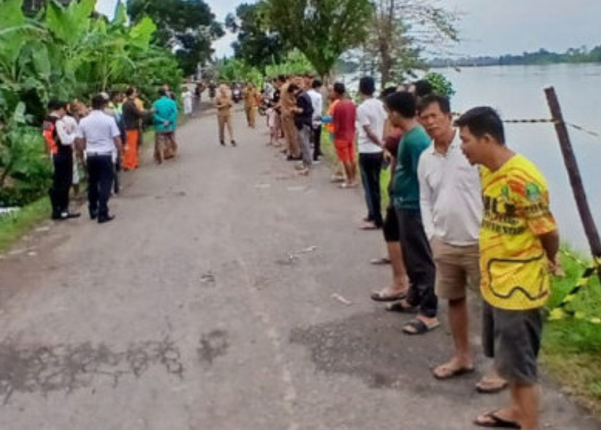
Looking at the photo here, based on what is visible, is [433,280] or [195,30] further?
[195,30]

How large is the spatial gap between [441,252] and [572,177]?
1.46m

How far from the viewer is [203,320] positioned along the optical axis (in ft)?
19.6

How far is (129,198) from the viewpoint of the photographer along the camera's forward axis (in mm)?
11739

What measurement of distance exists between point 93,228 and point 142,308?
142 inches

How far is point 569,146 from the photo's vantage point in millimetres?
5600

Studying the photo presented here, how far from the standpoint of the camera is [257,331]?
5681 mm

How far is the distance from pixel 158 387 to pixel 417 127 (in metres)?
2.48

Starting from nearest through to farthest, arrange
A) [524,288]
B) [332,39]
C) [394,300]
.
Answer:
[524,288] → [394,300] → [332,39]

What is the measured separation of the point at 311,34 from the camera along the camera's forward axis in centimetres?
2381

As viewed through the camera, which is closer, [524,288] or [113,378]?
[524,288]

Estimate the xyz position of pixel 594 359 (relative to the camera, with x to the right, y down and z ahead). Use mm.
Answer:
(1756, 865, 4943)

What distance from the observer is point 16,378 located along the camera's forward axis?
16.3 feet

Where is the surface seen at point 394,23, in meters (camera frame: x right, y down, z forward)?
(3.12, -6.37, 25.93)

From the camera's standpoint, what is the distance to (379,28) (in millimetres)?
25609

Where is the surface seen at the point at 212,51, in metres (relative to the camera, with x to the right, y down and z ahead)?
(-6.83, -12.67, 59.03)

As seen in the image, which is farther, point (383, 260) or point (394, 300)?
point (383, 260)

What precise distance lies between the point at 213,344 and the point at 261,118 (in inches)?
1129

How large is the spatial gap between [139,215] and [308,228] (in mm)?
2593

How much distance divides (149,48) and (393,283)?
17.9 m

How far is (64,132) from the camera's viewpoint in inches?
387

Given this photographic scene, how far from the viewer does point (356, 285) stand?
6726mm

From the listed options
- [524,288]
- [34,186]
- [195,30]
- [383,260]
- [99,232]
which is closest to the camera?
[524,288]
